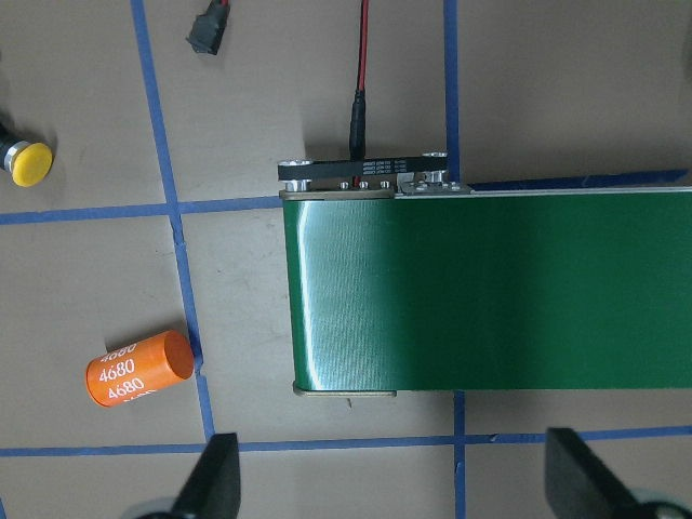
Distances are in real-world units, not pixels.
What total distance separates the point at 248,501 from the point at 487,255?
1.166 feet

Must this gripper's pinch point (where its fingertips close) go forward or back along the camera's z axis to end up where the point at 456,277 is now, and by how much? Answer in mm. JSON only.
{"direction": "forward", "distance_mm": 197}

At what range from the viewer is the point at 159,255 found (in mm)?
443

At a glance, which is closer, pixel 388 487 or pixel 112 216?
pixel 112 216

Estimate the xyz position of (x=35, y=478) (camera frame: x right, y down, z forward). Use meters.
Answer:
(-0.324, 0.224, 0.515)

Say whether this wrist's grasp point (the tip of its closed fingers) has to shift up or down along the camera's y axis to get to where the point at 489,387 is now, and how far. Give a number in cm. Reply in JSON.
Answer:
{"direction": "down", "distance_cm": 3.7}

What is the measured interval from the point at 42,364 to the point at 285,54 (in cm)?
36.8

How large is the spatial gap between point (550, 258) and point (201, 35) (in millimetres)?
304

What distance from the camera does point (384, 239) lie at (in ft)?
1.16

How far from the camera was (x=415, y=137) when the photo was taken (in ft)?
1.32

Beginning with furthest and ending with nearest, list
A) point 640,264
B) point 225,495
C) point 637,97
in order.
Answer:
point 637,97
point 640,264
point 225,495

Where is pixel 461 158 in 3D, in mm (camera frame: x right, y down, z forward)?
(91, -84, 406)

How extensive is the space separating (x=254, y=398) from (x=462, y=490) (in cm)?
22.3

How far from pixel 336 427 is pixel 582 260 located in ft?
0.89

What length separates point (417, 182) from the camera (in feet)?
1.23

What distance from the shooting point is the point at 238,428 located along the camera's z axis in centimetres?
48.7

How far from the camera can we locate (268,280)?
44.4 cm

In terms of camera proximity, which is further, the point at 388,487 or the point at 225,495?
the point at 388,487

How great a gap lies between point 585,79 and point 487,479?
0.37 m

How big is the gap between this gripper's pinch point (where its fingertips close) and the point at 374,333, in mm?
210

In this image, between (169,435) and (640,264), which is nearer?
(640,264)

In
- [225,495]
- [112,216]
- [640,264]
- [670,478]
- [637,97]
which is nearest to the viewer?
[225,495]

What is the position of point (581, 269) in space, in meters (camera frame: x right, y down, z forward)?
(0.162, 0.006, 0.350)

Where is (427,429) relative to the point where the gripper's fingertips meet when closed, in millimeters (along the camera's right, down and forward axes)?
(62, 102, 316)

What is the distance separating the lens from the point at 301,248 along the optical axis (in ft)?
1.17

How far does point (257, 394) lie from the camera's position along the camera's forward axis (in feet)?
1.56

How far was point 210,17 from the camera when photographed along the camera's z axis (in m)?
0.38
